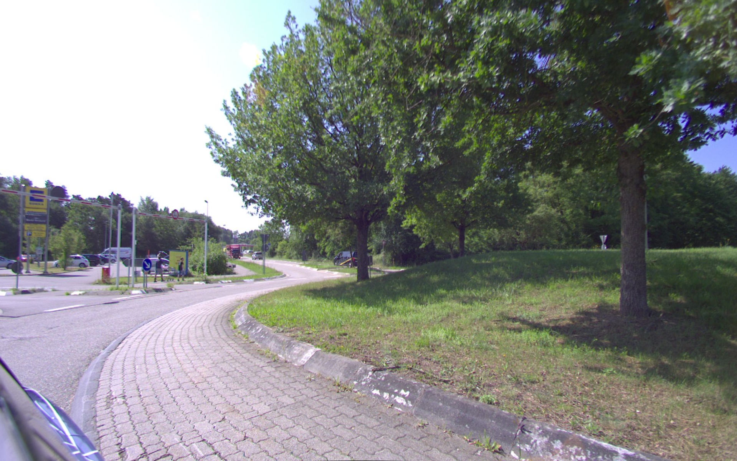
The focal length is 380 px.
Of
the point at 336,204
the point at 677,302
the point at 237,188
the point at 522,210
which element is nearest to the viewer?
the point at 677,302

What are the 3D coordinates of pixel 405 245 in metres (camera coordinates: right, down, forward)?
(4.85, 1.76, 42.96)

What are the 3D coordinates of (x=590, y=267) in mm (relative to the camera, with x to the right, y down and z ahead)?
(5077, 825, 8538)

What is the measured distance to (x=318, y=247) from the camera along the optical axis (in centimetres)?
6094

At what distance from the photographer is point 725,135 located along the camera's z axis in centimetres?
429

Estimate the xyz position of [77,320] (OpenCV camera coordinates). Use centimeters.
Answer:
(-717, 223, 961)

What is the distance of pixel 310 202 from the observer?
912cm

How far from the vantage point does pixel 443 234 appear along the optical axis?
878 inches

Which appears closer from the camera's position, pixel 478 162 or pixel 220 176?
pixel 478 162

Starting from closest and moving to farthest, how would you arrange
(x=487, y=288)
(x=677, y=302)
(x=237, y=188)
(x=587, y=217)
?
(x=677, y=302) → (x=487, y=288) → (x=237, y=188) → (x=587, y=217)

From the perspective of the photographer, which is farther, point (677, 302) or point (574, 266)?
point (574, 266)

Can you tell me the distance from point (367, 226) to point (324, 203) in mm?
4454

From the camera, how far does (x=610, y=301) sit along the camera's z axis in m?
6.09

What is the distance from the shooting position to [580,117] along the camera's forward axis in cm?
376

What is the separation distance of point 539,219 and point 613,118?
28.2m

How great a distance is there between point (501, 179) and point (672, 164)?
1362 centimetres

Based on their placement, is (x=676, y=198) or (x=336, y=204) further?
(x=676, y=198)

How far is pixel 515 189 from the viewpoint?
63.8ft

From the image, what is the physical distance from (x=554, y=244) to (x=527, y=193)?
21.0 m

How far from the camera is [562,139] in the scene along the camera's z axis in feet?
22.5

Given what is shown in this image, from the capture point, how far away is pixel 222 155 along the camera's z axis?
12.9 meters

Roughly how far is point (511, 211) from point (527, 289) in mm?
10313

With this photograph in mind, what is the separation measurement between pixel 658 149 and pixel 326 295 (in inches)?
358
